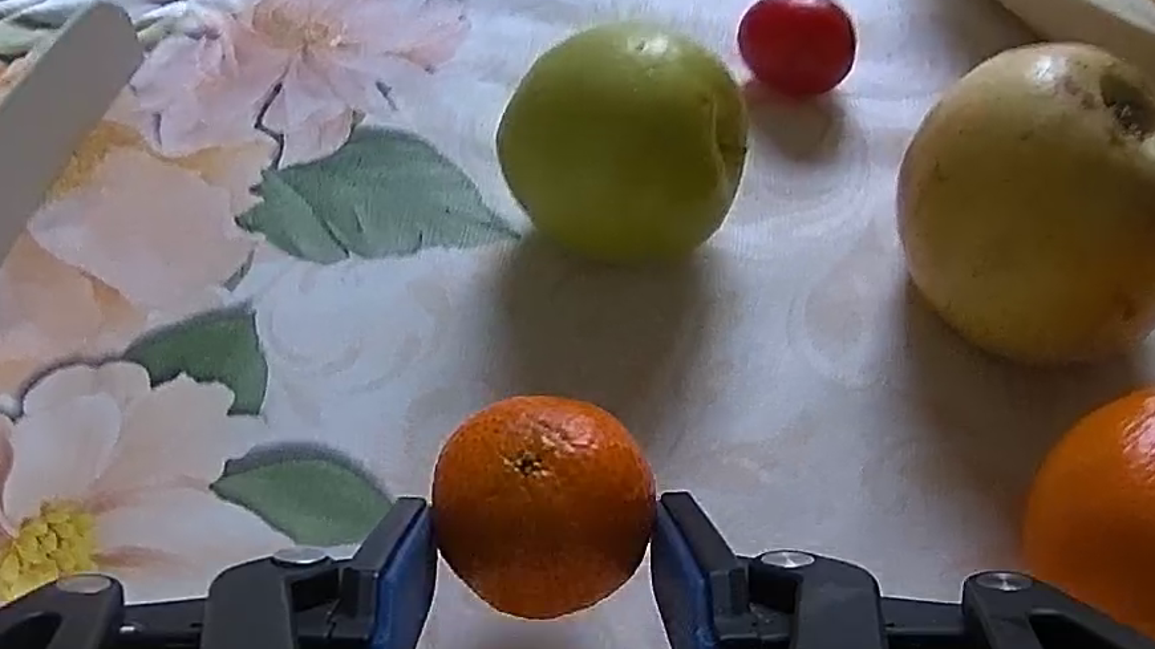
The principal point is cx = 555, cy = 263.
Suppose the camera sits at the origin with axes x right, y down, z forward. Where, in inches, is the small mandarin?
Answer:
(0.0, 1.1, 5.0)
